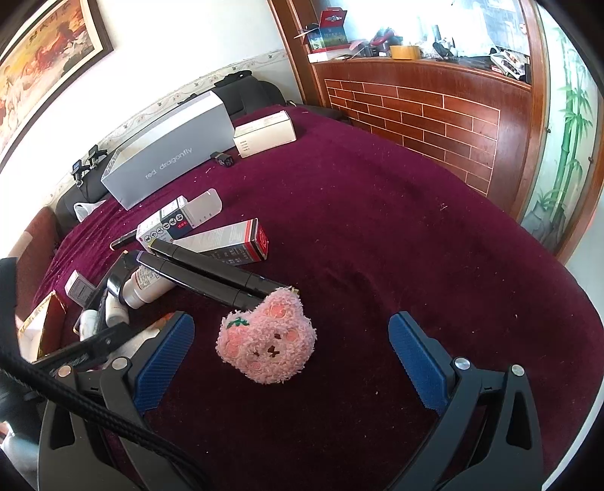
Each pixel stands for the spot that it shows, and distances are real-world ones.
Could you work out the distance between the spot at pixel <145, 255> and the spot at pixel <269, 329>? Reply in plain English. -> Just about 12.7 cm.
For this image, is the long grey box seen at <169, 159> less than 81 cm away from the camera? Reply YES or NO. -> YES.
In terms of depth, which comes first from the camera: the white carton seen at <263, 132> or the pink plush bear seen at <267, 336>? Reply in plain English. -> The pink plush bear is nearer the lens.
